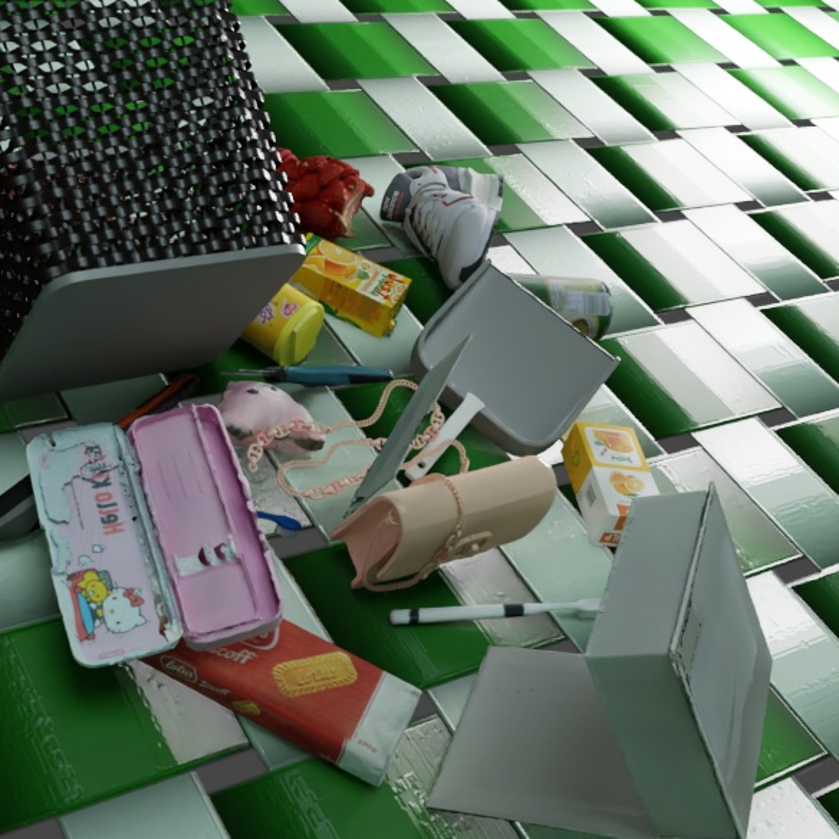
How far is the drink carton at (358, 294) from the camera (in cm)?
130.9
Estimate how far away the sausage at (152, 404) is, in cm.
111.3
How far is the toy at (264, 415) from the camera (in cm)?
112.9
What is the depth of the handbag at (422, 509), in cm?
104.8
